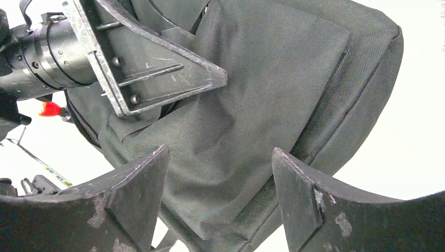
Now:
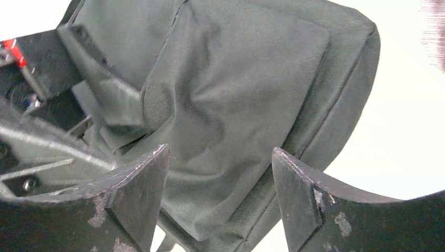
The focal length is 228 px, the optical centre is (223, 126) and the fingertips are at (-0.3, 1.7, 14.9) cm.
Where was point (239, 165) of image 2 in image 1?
[248, 163]
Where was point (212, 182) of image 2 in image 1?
[220, 180]
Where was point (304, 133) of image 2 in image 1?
[318, 135]
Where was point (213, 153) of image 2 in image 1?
[223, 149]
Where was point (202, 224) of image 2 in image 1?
[208, 223]
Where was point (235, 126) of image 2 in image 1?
[247, 123]
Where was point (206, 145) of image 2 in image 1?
[217, 141]
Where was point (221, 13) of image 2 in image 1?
[246, 10]
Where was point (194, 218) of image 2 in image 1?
[200, 216]
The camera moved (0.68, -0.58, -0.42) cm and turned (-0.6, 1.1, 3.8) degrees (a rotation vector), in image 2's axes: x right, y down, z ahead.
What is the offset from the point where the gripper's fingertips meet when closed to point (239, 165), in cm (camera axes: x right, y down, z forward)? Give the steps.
Same point in image 1: (248, 163)
Lens distortion: small
Without the rotation = (248, 163) rotated by (0.6, -1.1, -3.8) degrees = (246, 159)
Disparity in x = 246 - 239 = 7 px, too small to triangulate
Depth: about 21.1 cm
Right of the camera = (x - centre x) * depth / focal length = (239 - 223) * 21.1 / 228 = 1.5 cm
Down from the camera = (y - centre y) * depth / focal length = (165 - 126) * 21.1 / 228 = 3.6 cm
Offset = (right, down, depth) - fingertips = (1.5, 3.6, 21.1) - (-0.3, 1.7, 14.9) = (1.8, 1.9, 6.2) cm
Between the fingers? no
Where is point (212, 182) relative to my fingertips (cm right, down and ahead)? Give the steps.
Same point in image 1: (220, 180)
Lens distortion: small
Without the rotation = (220, 180) rotated by (0.6, -1.1, -3.8) degrees = (219, 178)
Disparity in x = 219 - 212 = 7 px, too small to triangulate
Depth: about 21.6 cm
Right of the camera = (x - centre x) * depth / focal length = (212 - 223) * 21.6 / 228 = -1.0 cm
Down from the camera = (y - centre y) * depth / focal length = (182 - 126) * 21.6 / 228 = 5.3 cm
Offset = (right, down, depth) - fingertips = (-1.0, 5.3, 21.6) - (-0.3, 1.7, 14.9) = (-0.7, 3.6, 6.7) cm
Between the fingers? no
